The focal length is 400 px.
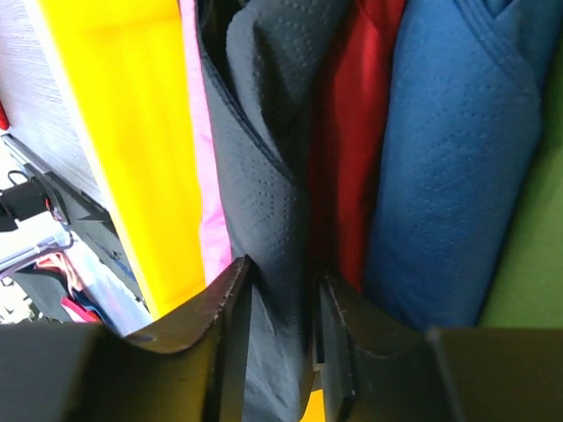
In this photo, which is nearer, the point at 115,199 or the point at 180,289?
the point at 115,199

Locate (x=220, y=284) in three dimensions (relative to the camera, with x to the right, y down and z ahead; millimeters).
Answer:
(-17, 21, 115)

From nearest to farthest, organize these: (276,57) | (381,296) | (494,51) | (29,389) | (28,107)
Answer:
(29,389)
(494,51)
(276,57)
(381,296)
(28,107)

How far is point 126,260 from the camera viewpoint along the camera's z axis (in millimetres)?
512

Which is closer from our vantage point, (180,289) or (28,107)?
(180,289)

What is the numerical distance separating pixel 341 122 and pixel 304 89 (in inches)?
0.68

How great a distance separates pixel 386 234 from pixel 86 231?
24.01 inches

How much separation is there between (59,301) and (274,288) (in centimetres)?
118.0

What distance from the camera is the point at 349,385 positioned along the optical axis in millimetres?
72

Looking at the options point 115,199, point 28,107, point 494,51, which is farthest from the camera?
point 28,107

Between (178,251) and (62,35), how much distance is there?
0.330 feet

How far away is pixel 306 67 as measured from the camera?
0.088m

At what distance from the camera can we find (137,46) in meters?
0.143

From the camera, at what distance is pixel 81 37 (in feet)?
0.431

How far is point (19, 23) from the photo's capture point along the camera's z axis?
38.5 centimetres

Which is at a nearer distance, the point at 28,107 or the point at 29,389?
the point at 29,389

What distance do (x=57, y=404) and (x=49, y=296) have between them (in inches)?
49.81

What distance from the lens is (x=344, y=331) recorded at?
0.268 feet

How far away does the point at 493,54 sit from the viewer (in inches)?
2.64

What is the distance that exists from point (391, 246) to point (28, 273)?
1.214 m

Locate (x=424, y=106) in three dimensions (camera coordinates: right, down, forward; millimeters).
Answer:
(30, -22, 83)

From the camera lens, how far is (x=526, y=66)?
0.066 metres

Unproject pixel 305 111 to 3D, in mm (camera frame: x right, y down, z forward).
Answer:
(6, -24, 98)
